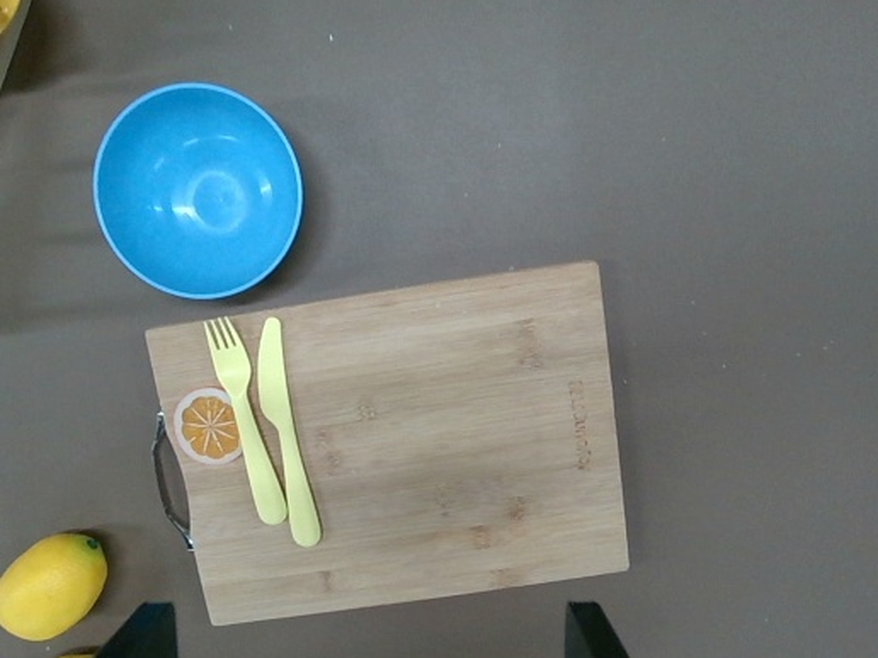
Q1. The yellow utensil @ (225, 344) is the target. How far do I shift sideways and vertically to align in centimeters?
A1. Left 12.6 cm / up 5.2 cm.

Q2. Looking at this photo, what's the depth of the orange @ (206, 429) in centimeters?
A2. 48.4 cm.

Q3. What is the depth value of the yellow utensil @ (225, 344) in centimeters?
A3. 47.3 cm.

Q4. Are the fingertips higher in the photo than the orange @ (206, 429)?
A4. No.

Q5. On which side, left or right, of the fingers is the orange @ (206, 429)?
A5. Left.

